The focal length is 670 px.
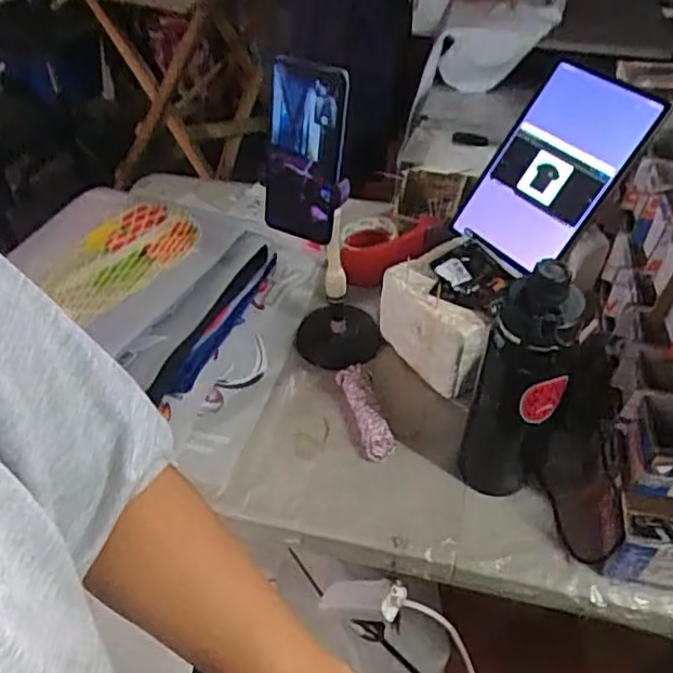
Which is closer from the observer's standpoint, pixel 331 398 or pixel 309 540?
pixel 309 540

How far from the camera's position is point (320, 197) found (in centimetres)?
64.8

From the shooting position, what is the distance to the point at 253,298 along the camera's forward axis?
0.903 m

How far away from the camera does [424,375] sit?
0.836m

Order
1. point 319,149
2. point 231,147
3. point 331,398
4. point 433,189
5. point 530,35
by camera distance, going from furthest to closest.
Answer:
point 231,147 > point 530,35 > point 433,189 > point 331,398 > point 319,149

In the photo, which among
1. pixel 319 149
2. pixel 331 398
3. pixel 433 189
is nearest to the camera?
pixel 319 149

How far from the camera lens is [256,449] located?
0.774 metres

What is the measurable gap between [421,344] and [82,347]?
1.700 ft

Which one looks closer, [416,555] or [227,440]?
[416,555]

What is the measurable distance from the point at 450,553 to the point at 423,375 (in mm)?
235

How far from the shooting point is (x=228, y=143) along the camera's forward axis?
2419 mm

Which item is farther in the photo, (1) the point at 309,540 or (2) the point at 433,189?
(2) the point at 433,189

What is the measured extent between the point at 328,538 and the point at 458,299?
1.005 ft

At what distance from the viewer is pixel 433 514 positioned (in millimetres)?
706

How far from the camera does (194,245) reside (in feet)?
2.707

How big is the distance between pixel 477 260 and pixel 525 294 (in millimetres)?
258

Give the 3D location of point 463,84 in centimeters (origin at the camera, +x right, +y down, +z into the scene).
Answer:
(27.8, -55.0, 146.3)

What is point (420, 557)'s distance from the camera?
0.677 meters

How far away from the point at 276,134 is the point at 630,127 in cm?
50.6

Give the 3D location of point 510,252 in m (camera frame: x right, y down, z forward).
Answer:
(0.223, -0.108, 0.859)

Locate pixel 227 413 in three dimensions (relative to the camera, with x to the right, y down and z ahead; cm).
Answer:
(-13.2, 9.4, 81.2)

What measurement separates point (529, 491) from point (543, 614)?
2.178ft

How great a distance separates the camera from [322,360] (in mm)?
878
